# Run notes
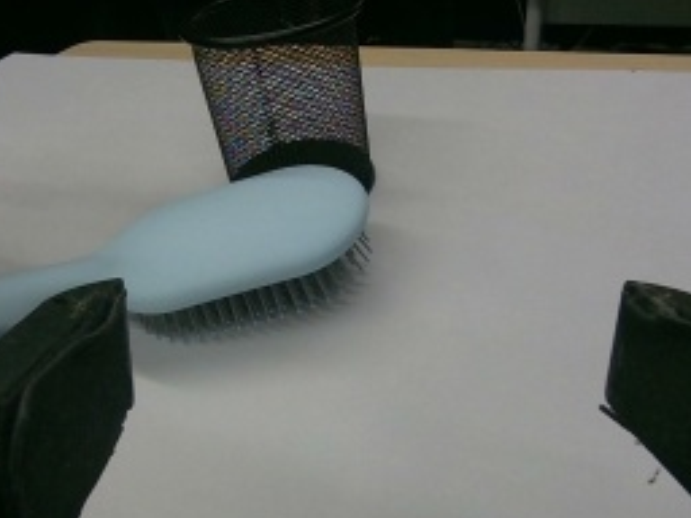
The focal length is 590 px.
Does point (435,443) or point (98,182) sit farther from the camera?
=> point (98,182)
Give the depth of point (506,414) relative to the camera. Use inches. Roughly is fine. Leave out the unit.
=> 8
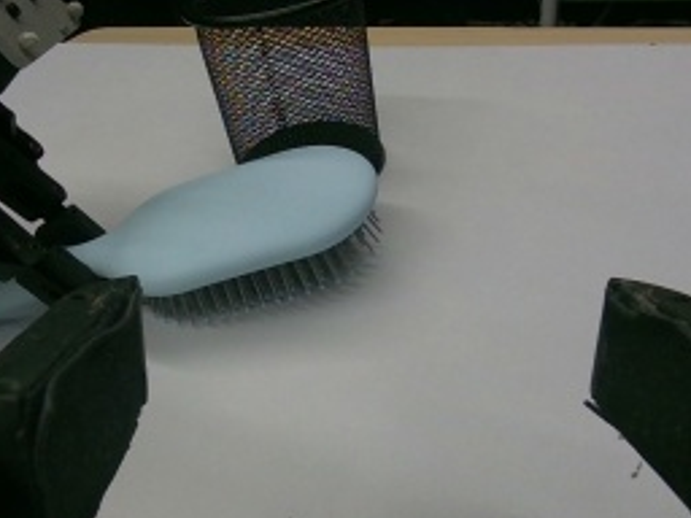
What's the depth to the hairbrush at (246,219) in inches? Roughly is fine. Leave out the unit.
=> 9
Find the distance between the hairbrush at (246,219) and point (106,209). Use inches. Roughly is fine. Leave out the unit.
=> 6
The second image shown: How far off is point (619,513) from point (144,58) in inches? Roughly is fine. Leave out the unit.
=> 20
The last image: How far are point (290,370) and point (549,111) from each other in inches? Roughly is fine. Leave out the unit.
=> 9
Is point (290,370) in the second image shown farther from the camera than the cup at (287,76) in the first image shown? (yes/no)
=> no
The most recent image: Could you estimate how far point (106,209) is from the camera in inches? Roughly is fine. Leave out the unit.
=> 13
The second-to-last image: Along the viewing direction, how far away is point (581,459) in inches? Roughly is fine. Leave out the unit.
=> 7
